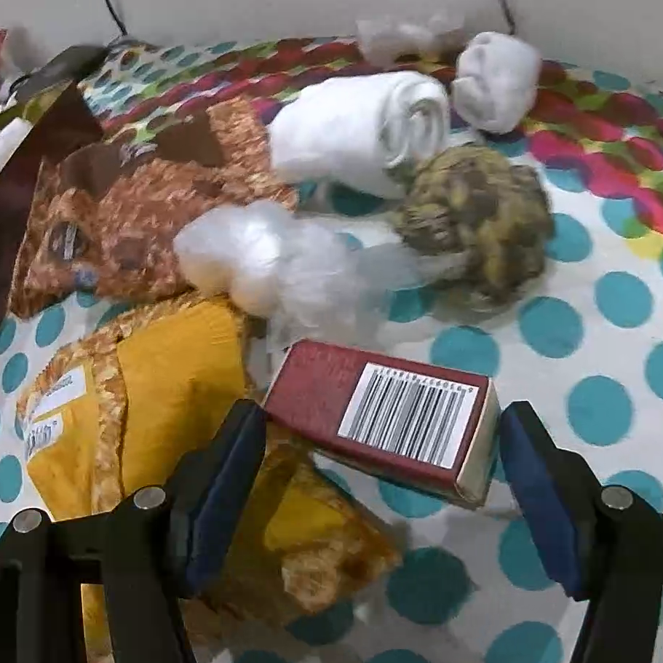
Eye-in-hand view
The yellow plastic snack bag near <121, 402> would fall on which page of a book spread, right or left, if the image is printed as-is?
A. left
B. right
A.
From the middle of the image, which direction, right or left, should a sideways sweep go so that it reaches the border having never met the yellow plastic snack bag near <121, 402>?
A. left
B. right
B.
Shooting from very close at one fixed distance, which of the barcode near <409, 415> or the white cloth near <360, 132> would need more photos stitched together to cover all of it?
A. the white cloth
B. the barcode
A.
